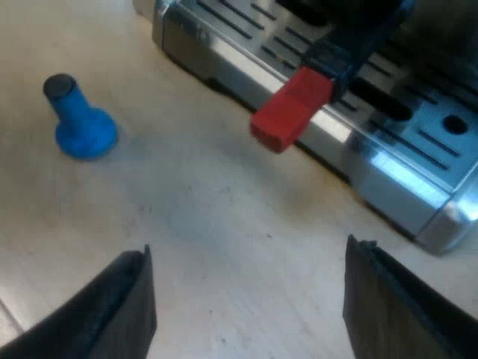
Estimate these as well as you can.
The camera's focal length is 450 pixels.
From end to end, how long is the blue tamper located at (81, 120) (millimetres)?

Around 73 mm

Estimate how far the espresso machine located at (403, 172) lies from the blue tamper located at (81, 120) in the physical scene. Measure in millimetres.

Around 249 mm

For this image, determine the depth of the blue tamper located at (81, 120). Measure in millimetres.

Around 364 mm

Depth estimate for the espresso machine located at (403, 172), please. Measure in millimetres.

Around 326 mm

